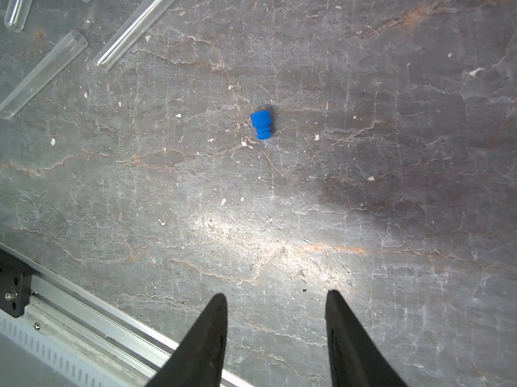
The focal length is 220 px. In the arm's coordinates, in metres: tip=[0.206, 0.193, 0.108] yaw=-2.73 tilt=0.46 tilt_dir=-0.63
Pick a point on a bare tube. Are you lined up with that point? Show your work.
Bare tube: at (72, 43)
Going straight down, the gripper lands at: (302, 241)
Error right in the picture ≈ -0.250 m
Error up in the picture ≈ 0.184 m
Picture right, in the arm's axes = (cos(yaw), sin(yaw)) = (cos(-2.73), sin(-2.73)) = (-0.916, -0.400)
Picture up, in the arm's axes = (-sin(yaw), cos(yaw)) = (0.400, -0.916)
Move = error right · picture right + error up · picture up = -0.250 · (-0.916, -0.400) + 0.184 · (0.400, -0.916) = (0.303, -0.069) m
Goal = tip + move = (0.206, 0.193) + (0.303, -0.069) = (0.509, 0.124) m
Distance to move = √(0.303² + (-0.069)²) = 0.311 m
Lined up (within 0.02 m)? 0.311 ≥ 0.02, so no
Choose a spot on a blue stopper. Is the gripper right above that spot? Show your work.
Blue stopper: at (260, 117)
Going straight down, the gripper lands at: (302, 241)
Error right in the picture ≈ -0.034 m
Error up in the picture ≈ 0.098 m
Picture right, in the arm's axes = (cos(yaw), sin(yaw)) = (cos(-2.73), sin(-2.73)) = (-0.916, -0.400)
Picture up, in the arm's axes = (-sin(yaw), cos(yaw)) = (0.400, -0.916)
Move = error right · picture right + error up · picture up = -0.034 · (-0.916, -0.400) + 0.098 · (0.400, -0.916) = (0.070, -0.076) m
Goal = tip + move = (0.206, 0.193) + (0.070, -0.076) = (0.276, 0.117) m
Distance to move = √(0.070² + (-0.076)²) = 0.103 m
Lined up (within 0.02 m)? 0.103 ≥ 0.02, so no
